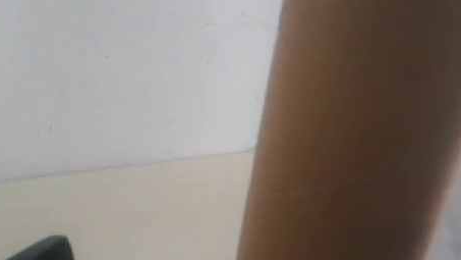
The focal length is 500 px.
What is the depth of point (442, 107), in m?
0.101
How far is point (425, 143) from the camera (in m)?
0.105
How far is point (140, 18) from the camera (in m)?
0.458
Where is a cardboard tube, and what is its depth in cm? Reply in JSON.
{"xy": [396, 20], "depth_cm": 9.4}
